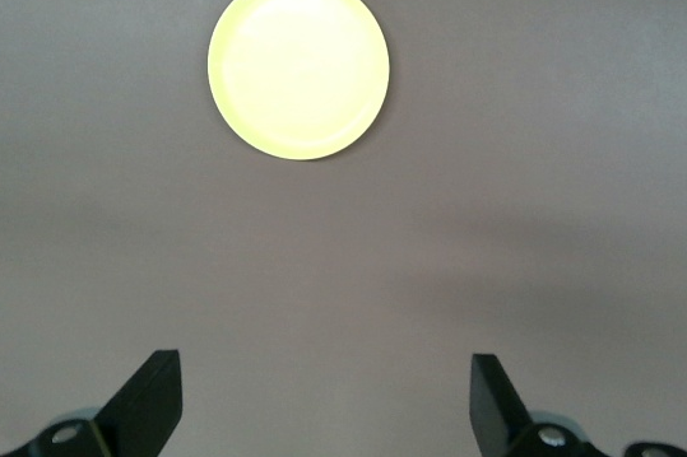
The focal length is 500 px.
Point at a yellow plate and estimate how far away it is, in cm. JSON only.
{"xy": [298, 64], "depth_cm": 51.4}
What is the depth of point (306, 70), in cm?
51.5
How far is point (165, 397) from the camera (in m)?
0.138
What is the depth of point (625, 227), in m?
0.541
